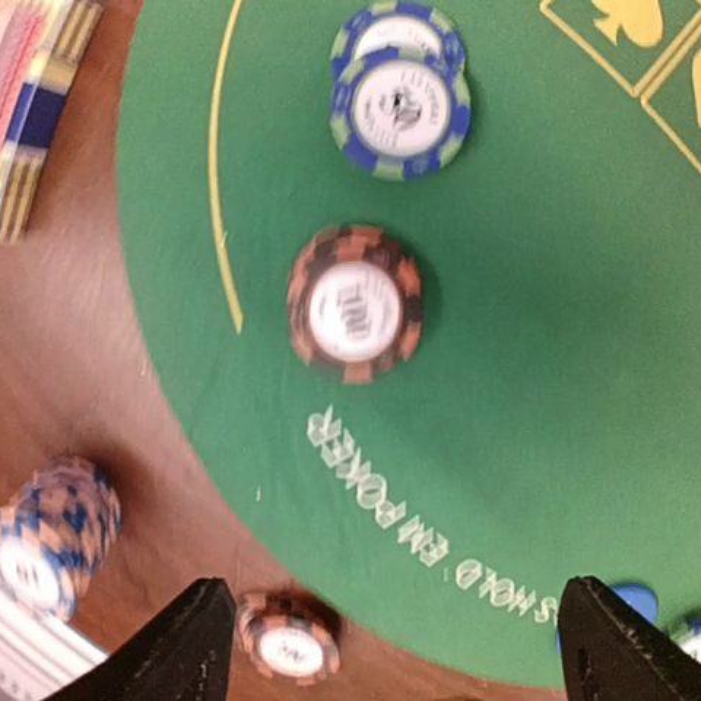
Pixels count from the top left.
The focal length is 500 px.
Say whether the brown chip @ (354, 303) is left of the gripper. (Y/N) Y.
